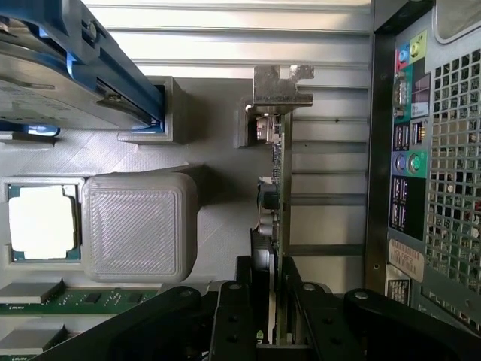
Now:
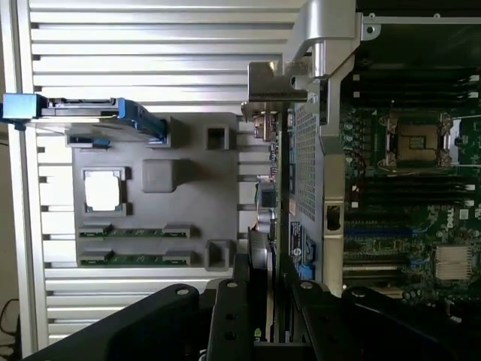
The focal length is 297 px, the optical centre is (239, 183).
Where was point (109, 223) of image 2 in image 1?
[57, 279]
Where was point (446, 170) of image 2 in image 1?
out of view
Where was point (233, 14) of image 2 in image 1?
out of view
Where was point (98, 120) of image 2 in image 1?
out of view
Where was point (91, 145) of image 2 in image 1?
[13, 135]
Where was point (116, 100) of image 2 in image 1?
out of view
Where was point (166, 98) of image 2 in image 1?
[165, 52]
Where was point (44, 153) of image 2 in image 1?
out of view
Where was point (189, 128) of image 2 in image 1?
[208, 109]
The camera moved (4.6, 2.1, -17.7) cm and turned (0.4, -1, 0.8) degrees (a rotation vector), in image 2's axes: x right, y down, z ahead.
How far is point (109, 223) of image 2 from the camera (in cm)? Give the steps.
In image 1: (57, 279)
Lens distortion: small
Without the rotation = (57, 279) rotated by (-0.4, 1, -0.8) degrees = (65, 283)
Parallax in y = 283 − 223 = 60 px
Pixels from centre = 283 − 183 = 100 px
Depth = (focal length × move down − pixels from centre × move ahead) ÷ parallax = (297 × 2.1 − 100 × (-17.7)) ÷ 60 = (623.7 − (-1770)) ÷ 60 = 2393.7 ÷ 60 = 39.9 cm
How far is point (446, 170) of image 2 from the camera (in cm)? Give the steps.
In image 1: out of view, so can't triangulate
Depth ≈ 38.1 cm
